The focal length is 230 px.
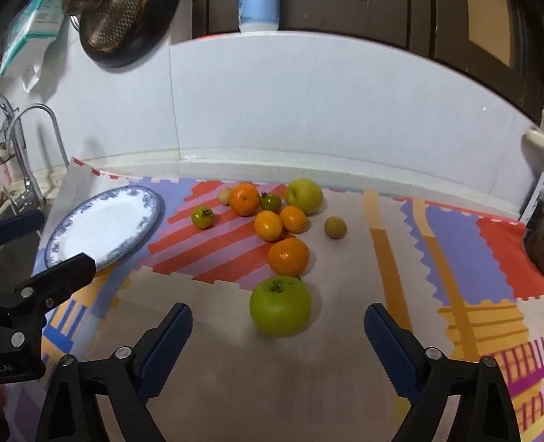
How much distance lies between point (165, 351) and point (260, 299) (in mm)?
97

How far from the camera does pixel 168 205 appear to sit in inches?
13.00

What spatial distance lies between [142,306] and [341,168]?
12.56 inches

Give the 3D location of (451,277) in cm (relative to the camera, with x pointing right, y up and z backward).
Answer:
(22.5, -6.6, -21.7)

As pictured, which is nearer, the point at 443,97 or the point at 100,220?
the point at 443,97

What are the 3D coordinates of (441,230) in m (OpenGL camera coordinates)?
(0.261, -0.010, -0.286)

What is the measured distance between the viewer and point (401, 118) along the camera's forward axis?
0.271 meters

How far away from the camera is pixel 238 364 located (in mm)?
154

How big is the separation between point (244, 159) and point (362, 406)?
350 mm

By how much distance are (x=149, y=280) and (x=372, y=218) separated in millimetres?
298

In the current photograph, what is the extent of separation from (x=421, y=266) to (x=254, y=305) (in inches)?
8.16

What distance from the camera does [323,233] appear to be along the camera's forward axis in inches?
11.02

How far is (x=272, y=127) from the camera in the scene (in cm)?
32.1

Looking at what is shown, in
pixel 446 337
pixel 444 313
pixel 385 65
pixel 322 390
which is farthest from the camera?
pixel 385 65

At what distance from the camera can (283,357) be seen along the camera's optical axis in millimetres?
160

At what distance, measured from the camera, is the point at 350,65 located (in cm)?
24.4

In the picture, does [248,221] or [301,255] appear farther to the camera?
[248,221]

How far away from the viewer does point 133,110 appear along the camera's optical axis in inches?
12.69

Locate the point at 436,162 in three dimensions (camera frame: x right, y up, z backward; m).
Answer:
(0.264, 0.101, -0.295)

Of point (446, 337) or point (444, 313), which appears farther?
point (444, 313)

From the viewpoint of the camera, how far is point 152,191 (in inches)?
13.42

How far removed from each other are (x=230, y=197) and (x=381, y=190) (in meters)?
0.228

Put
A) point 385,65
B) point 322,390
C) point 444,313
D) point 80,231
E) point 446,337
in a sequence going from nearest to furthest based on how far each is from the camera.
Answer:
point 322,390, point 446,337, point 444,313, point 385,65, point 80,231
